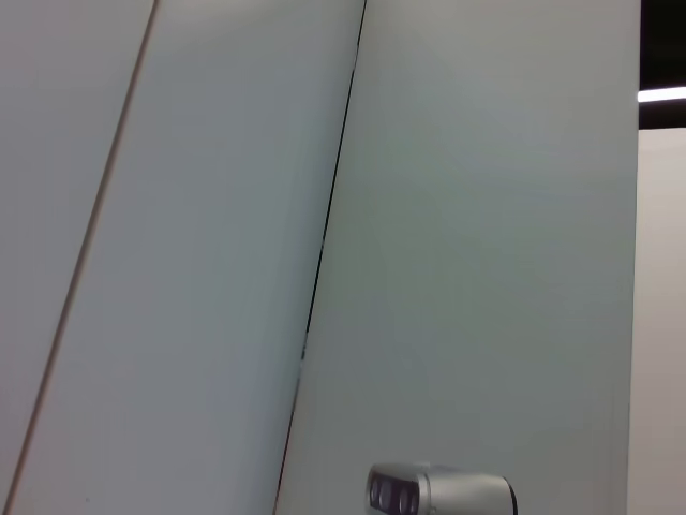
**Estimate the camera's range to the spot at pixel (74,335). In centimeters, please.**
Approximately 52.2 centimeters

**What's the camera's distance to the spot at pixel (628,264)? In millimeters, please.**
Approximately 737 millimeters

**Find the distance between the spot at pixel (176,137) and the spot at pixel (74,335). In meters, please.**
Approximately 0.214 meters

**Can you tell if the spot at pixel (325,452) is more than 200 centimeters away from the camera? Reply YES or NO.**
NO

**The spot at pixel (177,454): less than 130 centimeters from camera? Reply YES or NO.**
YES

